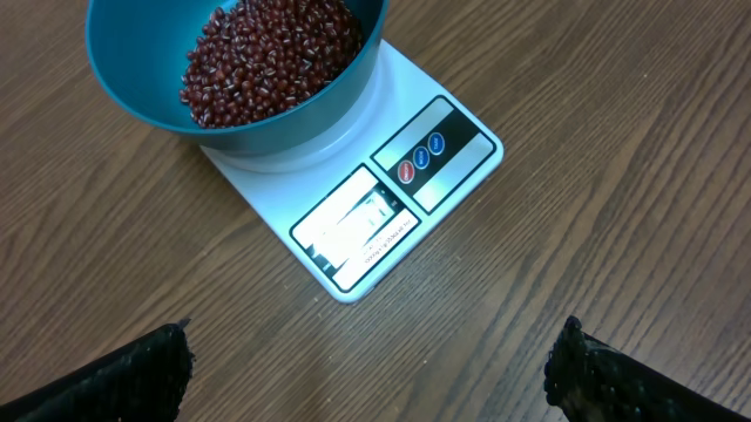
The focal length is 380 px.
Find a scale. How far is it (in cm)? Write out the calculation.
Pixel: (353, 194)
Opposite edges: (273, 231), (435, 82)
Apparent span = sqrt((435 - 273)**2 + (231 - 82)**2) = 220 px
True span ~ 15.0 cm
Depth = focal length * true span / apparent span = 380 * 15.0 / 220 = 25.9 cm
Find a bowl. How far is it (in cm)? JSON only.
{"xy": [142, 31], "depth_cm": 23.3}
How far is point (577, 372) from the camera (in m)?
0.087
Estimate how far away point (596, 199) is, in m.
0.255
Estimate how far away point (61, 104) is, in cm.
31.9
